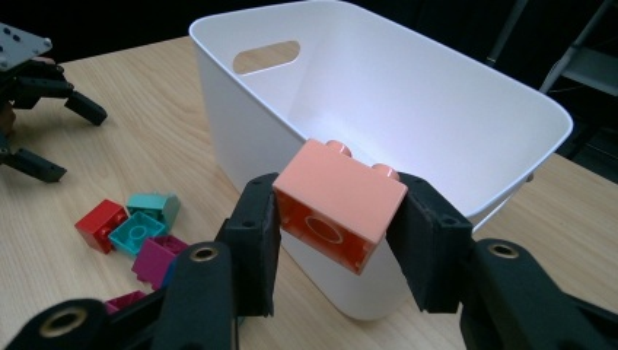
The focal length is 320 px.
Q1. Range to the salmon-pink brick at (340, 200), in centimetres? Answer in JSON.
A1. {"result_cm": 8.5}

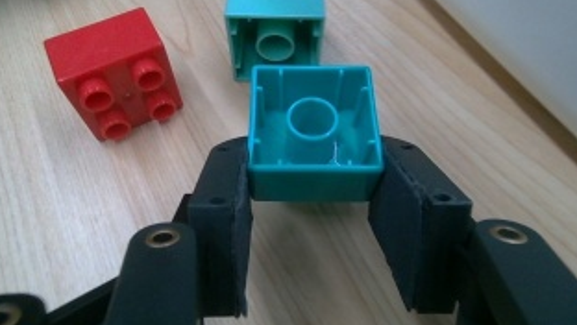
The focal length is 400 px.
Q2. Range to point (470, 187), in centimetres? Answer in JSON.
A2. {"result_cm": 12.9}

